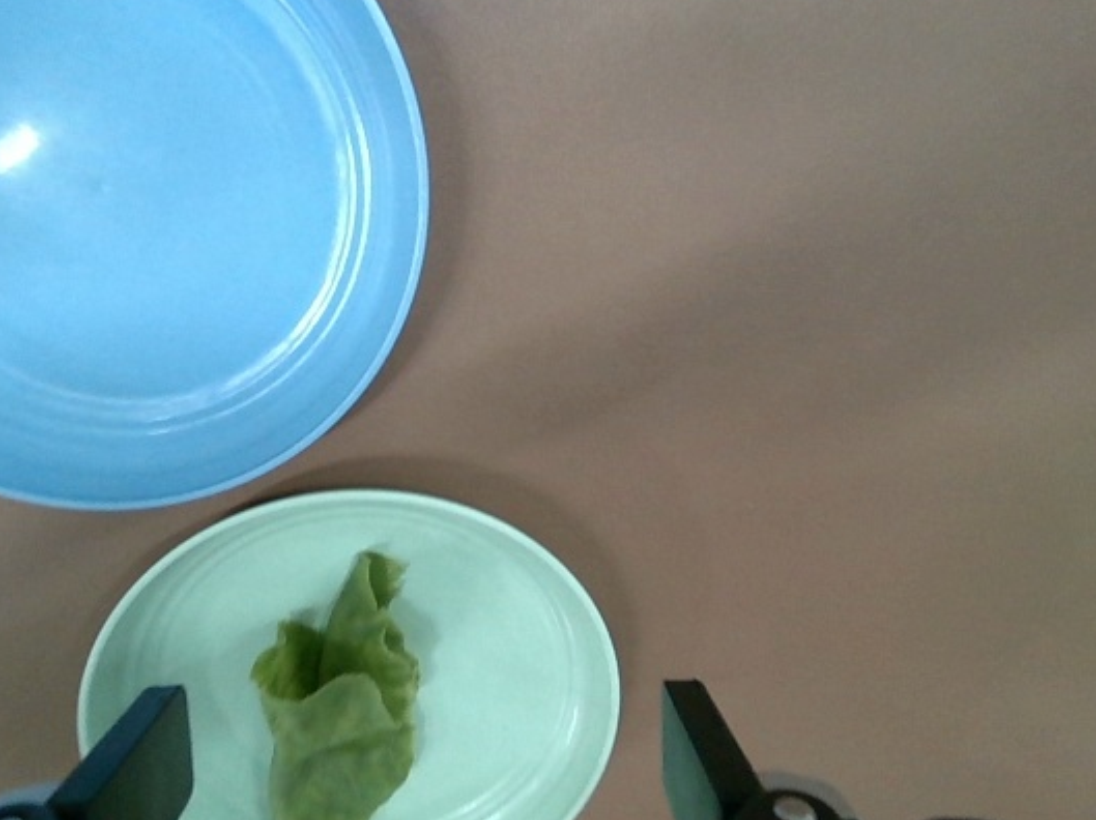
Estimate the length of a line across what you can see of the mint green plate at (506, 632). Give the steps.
Physical size ≈ 19.2 cm
Edge pixels: (81, 693), (618, 693)
Size in the image = 618 - 81 = 537 px
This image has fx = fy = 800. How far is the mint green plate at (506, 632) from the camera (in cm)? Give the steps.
Depth = focal length * physical size / size in the image = 800 * 19.2 / 537 = 28.6 cm
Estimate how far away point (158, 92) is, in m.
0.24
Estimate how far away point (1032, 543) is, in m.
0.34
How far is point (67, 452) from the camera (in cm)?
26.0
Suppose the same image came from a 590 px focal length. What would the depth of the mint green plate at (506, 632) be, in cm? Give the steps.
Depth = focal length * physical size / size in the image = 590 * 19.2 / 537 = 21.1 cm
